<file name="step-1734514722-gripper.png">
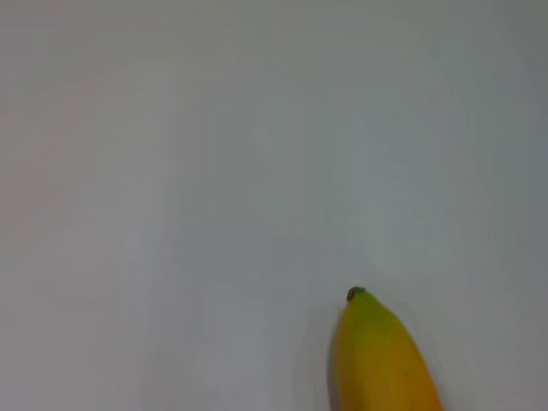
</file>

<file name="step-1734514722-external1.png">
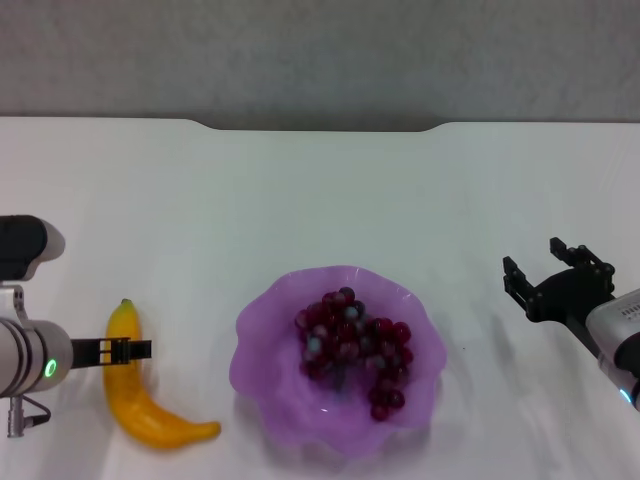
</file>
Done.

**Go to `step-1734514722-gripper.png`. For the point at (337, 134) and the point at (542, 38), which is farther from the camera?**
point at (542, 38)

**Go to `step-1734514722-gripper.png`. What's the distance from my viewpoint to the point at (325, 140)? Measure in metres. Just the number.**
0.30

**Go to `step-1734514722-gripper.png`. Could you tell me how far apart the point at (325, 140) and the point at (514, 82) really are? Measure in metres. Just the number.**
0.14

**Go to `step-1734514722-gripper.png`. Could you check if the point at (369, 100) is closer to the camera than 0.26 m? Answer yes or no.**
no

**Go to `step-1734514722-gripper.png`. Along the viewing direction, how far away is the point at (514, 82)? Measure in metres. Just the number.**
0.34

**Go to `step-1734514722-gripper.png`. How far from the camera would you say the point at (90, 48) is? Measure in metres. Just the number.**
0.33

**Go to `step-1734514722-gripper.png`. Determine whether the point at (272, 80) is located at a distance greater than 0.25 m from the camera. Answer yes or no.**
yes

